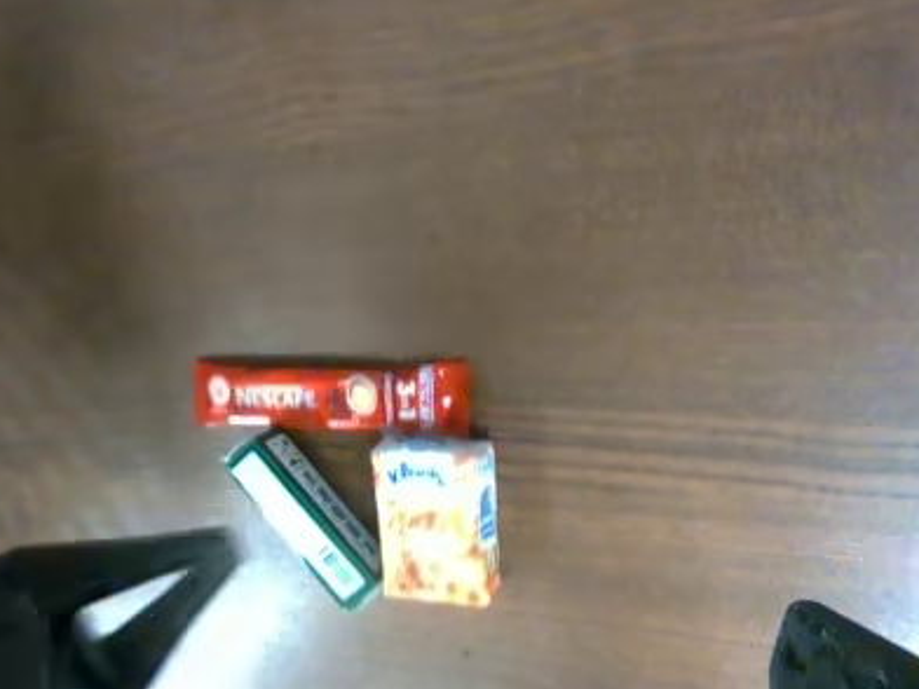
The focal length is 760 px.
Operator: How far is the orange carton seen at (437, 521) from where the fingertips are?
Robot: About 252 millimeters.
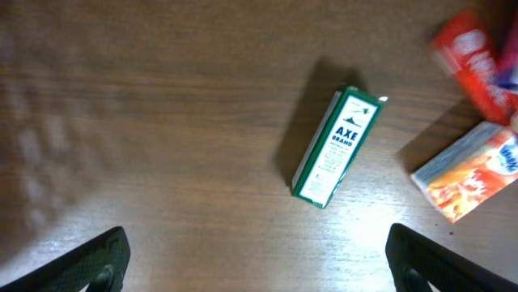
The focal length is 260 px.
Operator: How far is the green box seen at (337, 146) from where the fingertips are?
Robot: About 120 millimeters.
